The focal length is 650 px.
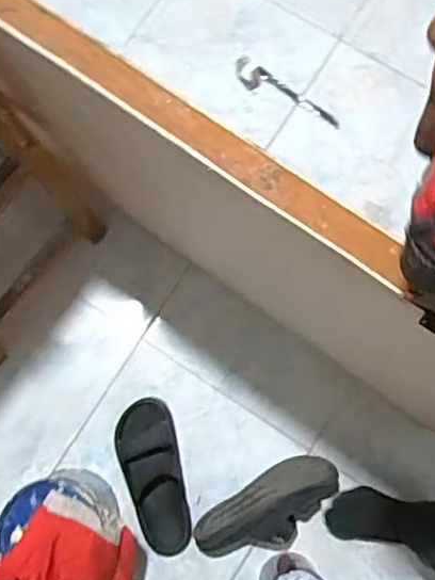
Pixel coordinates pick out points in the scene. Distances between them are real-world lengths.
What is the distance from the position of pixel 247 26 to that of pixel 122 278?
2.076 feet

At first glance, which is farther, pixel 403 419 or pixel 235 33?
pixel 235 33

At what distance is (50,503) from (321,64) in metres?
1.047

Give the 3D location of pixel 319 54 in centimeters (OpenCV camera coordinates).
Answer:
(22.4, -51.8, 142.8)

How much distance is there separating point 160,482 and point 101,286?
15.96 inches

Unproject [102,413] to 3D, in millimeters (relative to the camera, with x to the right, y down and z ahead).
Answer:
(-228, 245, 1288)

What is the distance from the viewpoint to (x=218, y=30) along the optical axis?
4.683 ft

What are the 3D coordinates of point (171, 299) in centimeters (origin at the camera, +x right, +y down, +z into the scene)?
(-9.3, 1.8, 129.3)

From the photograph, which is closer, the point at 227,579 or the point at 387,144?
the point at 227,579

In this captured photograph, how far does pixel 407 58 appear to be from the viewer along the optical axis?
1434 millimetres

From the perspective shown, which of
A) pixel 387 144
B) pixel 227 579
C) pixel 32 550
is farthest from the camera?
pixel 387 144

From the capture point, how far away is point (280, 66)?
1.423 metres

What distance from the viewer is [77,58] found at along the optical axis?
0.549 meters

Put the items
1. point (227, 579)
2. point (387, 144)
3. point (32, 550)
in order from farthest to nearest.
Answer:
1. point (387, 144)
2. point (227, 579)
3. point (32, 550)

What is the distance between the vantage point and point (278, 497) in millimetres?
1189

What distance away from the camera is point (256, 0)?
1.445m

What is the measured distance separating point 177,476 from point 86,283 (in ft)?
1.393

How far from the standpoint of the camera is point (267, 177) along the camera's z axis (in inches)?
20.91

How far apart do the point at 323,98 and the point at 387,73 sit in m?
0.152

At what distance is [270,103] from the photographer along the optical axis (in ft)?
4.615

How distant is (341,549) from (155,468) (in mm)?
385

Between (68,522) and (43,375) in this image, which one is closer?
(68,522)

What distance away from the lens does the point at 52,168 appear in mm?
1024
